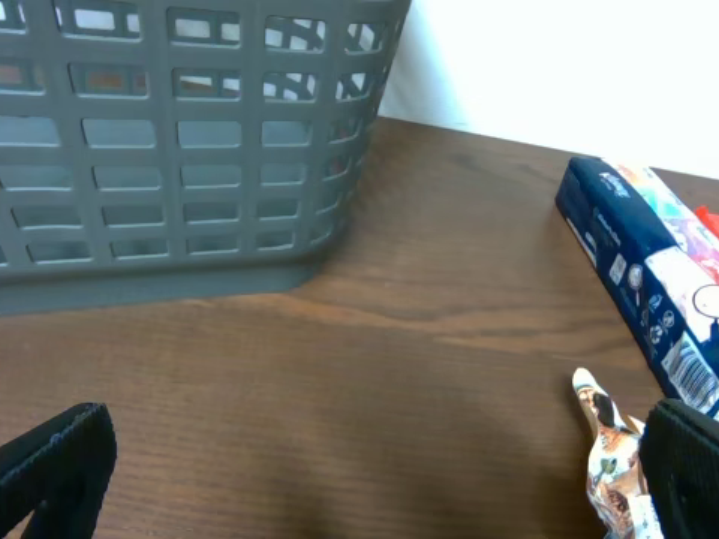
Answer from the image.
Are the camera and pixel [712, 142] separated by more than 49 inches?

Nope

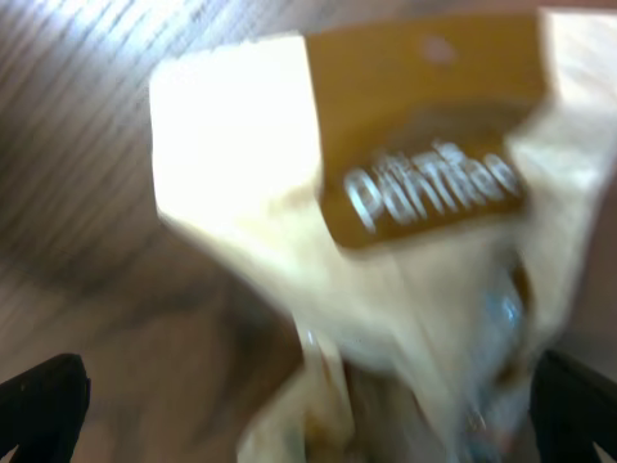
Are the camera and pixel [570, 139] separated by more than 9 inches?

Nope

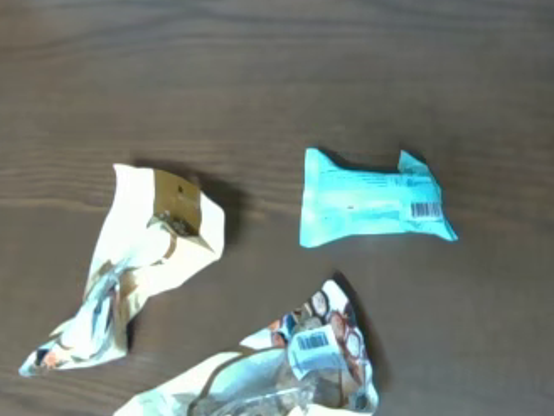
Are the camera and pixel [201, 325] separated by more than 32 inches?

Nope

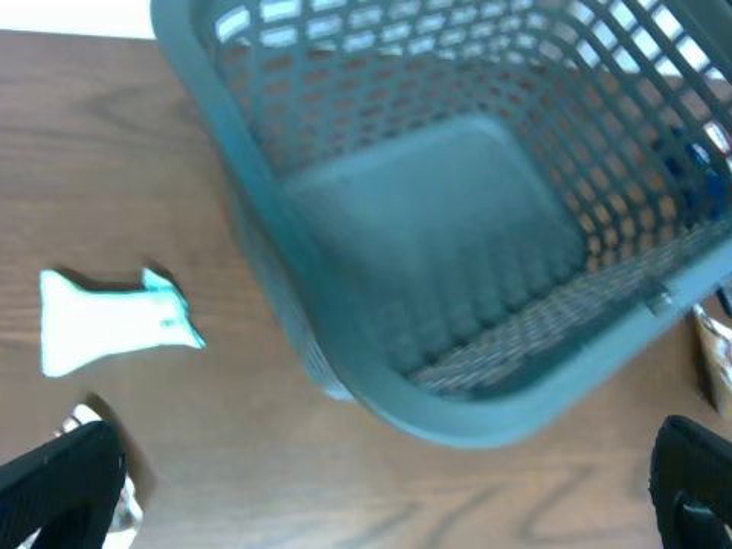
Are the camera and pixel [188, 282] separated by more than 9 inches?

Yep

